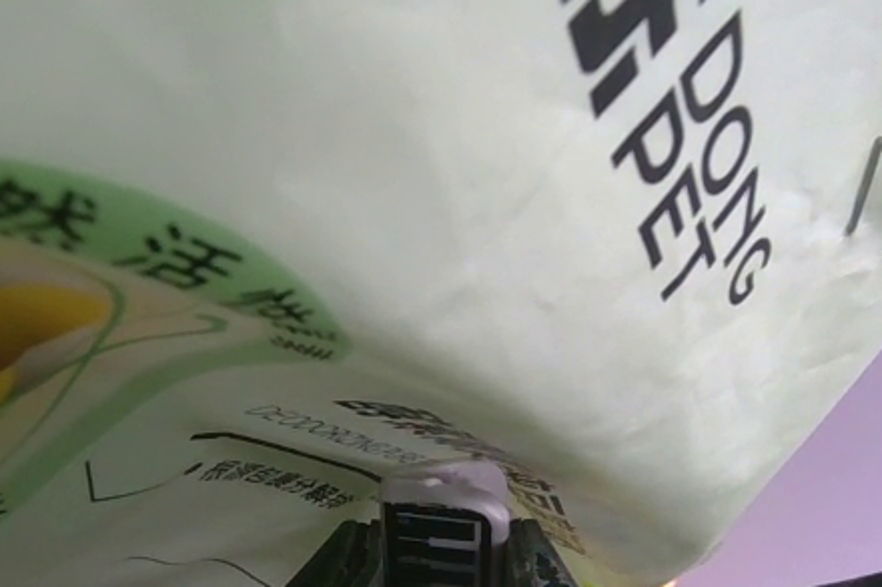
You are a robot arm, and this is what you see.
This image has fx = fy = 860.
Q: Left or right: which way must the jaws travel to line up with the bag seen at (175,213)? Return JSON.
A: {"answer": "left"}
